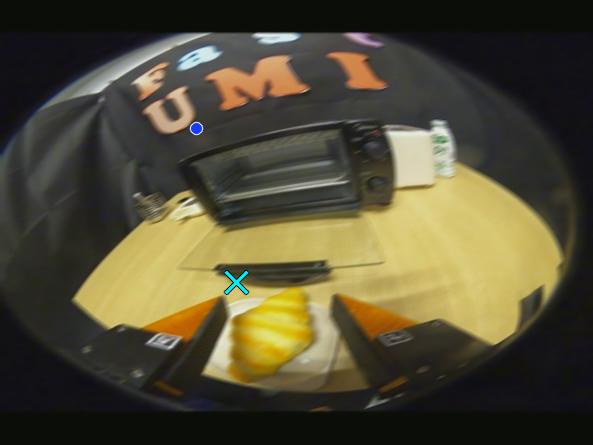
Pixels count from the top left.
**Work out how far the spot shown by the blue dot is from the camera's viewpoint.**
0.758 metres

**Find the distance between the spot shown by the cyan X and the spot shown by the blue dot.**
0.860 metres

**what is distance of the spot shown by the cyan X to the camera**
0.270 metres

